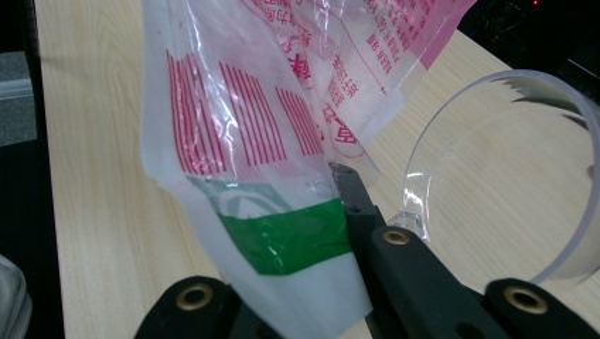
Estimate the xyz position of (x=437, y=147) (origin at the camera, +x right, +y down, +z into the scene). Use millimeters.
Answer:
(62, -10, 138)

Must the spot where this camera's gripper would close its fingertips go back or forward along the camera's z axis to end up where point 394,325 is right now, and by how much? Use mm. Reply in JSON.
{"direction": "back", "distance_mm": 50}

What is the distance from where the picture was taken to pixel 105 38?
36.9cm

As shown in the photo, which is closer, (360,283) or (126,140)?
(360,283)

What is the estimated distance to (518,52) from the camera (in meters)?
1.636

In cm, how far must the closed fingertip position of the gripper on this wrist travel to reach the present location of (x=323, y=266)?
4.5

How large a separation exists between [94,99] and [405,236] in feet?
1.113

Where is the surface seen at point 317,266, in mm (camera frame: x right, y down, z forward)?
(4, 22, 70)

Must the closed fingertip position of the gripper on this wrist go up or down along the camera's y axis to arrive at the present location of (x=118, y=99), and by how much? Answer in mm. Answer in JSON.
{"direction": "up", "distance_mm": 77}

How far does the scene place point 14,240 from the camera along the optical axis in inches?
11.58

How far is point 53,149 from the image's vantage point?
263mm

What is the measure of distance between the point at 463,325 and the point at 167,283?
8.11 inches

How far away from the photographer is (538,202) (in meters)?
0.307

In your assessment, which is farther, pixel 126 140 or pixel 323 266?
pixel 126 140

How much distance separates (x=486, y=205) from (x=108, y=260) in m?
0.324

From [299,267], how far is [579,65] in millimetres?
2207

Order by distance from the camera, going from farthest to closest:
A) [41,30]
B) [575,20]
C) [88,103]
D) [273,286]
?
1. [575,20]
2. [41,30]
3. [88,103]
4. [273,286]

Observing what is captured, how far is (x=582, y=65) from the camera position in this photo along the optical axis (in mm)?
1604

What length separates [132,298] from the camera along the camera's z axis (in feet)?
0.658

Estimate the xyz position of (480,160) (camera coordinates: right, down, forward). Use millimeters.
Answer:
(197, -10, 332)

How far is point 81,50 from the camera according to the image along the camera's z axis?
34.9 cm

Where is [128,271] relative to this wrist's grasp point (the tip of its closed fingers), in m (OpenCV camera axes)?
(-0.127, 0.064, 0.098)

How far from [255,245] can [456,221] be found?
0.260 meters

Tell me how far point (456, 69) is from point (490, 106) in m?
0.382

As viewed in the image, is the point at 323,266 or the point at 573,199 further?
the point at 573,199

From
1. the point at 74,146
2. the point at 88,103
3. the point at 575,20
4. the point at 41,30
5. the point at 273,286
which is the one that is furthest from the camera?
the point at 575,20

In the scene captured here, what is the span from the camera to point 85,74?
0.327 meters
